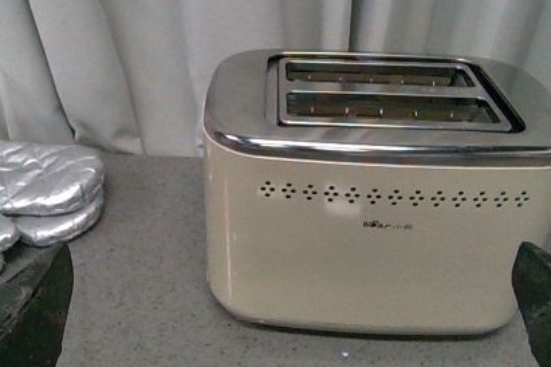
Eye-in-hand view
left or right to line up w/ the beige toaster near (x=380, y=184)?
right
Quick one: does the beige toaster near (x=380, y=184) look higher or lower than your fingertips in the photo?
higher
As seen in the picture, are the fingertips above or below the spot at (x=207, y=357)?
above
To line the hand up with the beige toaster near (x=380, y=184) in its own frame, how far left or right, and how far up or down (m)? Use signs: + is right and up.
0.079, -0.122
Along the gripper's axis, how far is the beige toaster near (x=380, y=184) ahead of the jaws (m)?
0.196
